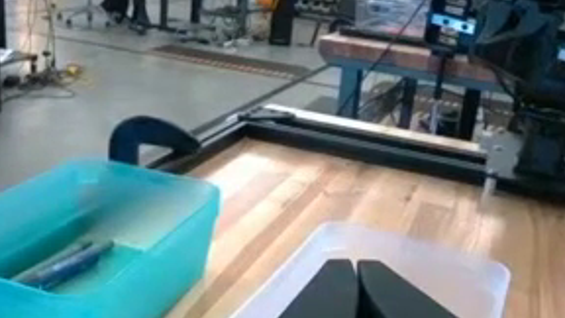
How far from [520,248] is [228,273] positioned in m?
0.28

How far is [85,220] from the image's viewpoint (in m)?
0.52

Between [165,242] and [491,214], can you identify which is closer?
[165,242]

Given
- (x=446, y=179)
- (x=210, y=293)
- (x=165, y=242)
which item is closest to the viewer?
(x=165, y=242)

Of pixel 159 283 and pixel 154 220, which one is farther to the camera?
pixel 154 220

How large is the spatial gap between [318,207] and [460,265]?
236 mm

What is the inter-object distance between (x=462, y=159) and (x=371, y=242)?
397 mm

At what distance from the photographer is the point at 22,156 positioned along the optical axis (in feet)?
10.47

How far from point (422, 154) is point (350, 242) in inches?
14.95

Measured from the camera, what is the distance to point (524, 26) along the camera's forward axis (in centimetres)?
59.9

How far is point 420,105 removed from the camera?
103.63 inches

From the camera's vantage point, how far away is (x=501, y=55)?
621 millimetres

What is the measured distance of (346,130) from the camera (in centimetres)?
86.5

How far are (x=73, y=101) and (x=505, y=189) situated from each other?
12.395ft

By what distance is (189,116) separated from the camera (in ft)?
12.38

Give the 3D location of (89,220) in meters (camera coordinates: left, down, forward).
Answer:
(0.158, 0.051, 0.526)

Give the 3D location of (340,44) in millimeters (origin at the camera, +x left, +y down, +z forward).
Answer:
(-170, -331, 1854)

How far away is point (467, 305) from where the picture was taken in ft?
1.41

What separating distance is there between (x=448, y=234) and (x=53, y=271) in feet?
1.17

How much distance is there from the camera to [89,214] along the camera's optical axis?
525 millimetres

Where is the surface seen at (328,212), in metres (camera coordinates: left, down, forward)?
(-0.046, 0.054, 0.630)

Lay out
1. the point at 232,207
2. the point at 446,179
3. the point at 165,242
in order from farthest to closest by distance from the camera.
1. the point at 446,179
2. the point at 232,207
3. the point at 165,242

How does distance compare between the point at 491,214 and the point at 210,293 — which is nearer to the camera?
the point at 210,293
